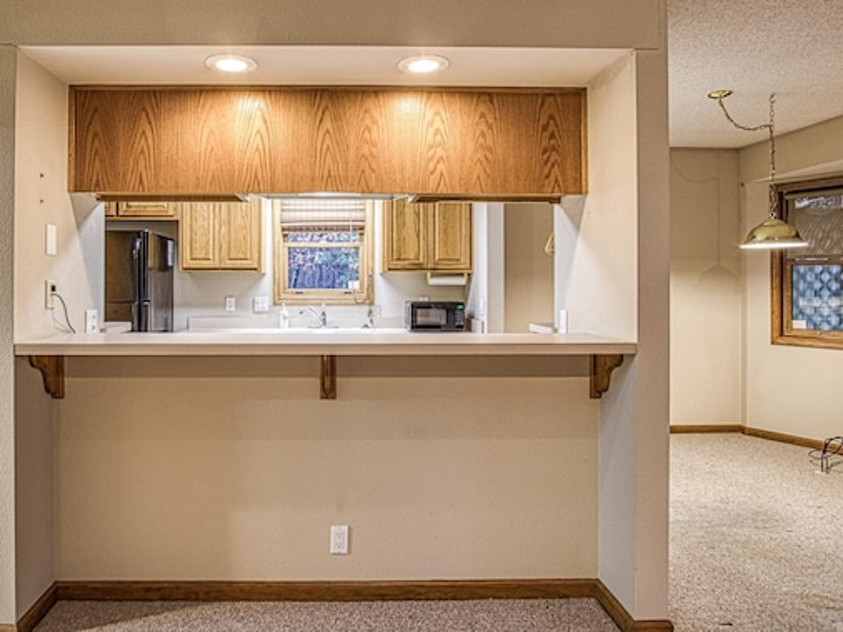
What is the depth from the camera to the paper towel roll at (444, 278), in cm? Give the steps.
Edge pixels: (426, 278), (468, 280)
Physical size parallel to the image plane ≈ 35.2 cm
Size in the image = sqrt((468 - 426)^2 + (280 - 278)^2) = 42 px
Focal length ≈ 640 px
Depth = focal length * physical size / size in the image = 640 * 35.2 / 42 = 536.4 cm
